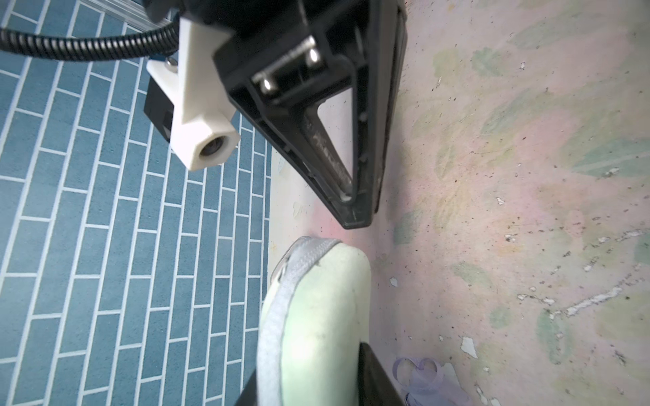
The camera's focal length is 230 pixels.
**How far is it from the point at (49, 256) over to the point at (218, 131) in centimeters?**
~52.1 centimetres

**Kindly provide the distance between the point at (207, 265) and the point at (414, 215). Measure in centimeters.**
~47.8 centimetres

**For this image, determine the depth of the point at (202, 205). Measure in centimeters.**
~56.2 centimetres

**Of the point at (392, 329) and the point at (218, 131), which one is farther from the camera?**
the point at (392, 329)

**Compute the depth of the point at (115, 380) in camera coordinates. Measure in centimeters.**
~42.2 centimetres

